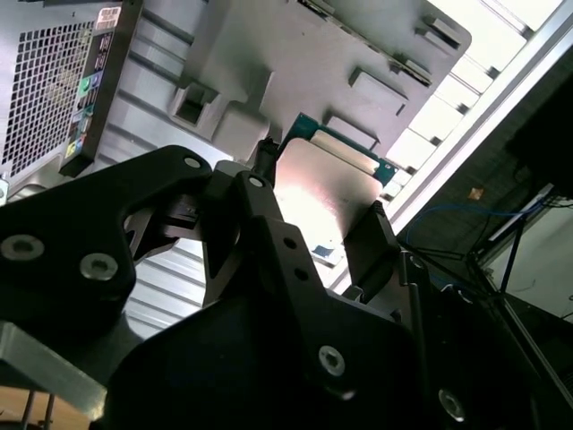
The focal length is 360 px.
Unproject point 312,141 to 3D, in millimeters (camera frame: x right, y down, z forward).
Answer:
(12, -31, 153)

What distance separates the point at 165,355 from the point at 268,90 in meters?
0.310

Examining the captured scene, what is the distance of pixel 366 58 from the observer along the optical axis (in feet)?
1.049

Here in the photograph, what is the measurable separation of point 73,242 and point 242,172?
2.33 inches

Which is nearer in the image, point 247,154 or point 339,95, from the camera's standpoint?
point 247,154

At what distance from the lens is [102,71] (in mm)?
318

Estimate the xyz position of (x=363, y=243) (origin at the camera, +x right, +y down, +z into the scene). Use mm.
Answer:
(32, 13, 146)

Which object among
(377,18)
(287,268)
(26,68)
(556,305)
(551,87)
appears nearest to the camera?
(287,268)

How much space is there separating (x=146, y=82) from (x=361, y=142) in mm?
215

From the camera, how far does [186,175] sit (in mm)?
104

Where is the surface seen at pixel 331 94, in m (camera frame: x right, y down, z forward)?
(0.044, -0.112, 0.337)

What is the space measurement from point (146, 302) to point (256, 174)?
1.460 feet

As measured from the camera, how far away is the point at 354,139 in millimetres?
352

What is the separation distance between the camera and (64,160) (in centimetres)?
33.2

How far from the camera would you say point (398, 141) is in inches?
14.37

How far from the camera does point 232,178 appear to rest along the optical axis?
121 millimetres

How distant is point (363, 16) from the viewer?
0.989 ft

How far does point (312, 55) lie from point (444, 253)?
130.8 centimetres

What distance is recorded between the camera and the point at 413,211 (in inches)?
16.16

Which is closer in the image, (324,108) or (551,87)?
(324,108)

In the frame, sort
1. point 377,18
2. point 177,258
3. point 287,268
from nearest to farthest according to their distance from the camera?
point 287,268 < point 377,18 < point 177,258

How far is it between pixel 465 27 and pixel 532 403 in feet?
1.058

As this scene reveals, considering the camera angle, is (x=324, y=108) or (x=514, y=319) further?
(x=514, y=319)
